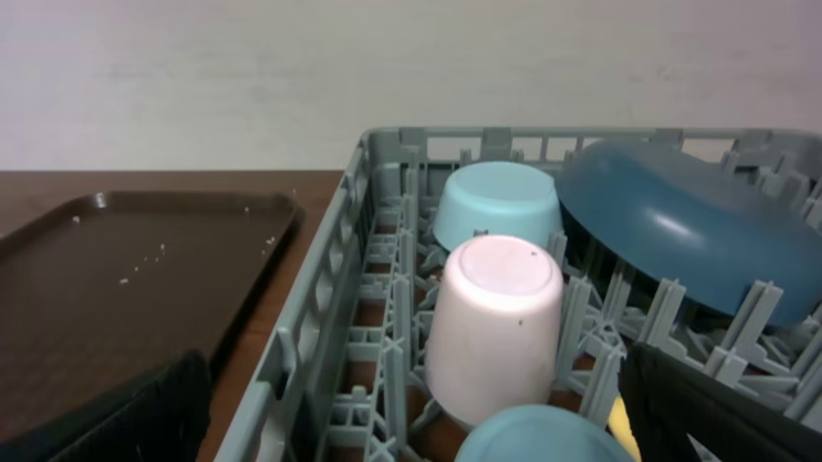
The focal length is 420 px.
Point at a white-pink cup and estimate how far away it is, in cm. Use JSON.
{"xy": [495, 327], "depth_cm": 18.6}
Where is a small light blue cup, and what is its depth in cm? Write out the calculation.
Location: (497, 200)
Edges: (440, 207), (558, 202)
Size in pixels = sqrt((558 - 440)^2 + (207 - 202)^2) = 118 px
Physical size: about 9.4 cm
Distance = focal length * physical size / size in pixels = 420 * 9.4 / 118 = 33.5 cm
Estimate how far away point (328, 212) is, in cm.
30.3
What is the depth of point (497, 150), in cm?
46.4
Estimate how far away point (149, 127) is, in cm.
59.9
